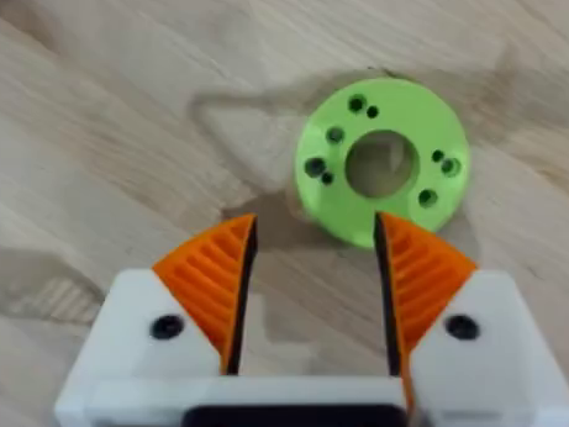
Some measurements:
Depth estimate for point (438,210), please. [m]
0.230 m
Estimate how far from the lens point (41,19) is. [m]
0.252 m
I need to know: is point (135,106) over 0.1 m from the camera? Yes or no?
yes
Camera-to-point (352,362) range (m)?
0.271 m
For this image, determine the depth of point (212,199). [m]
0.260 m
What's the camera's distance to point (167,216) (m)?
0.264 m
What is the direct line distance between point (352,362) and point (59,122) (m)?
0.219 m
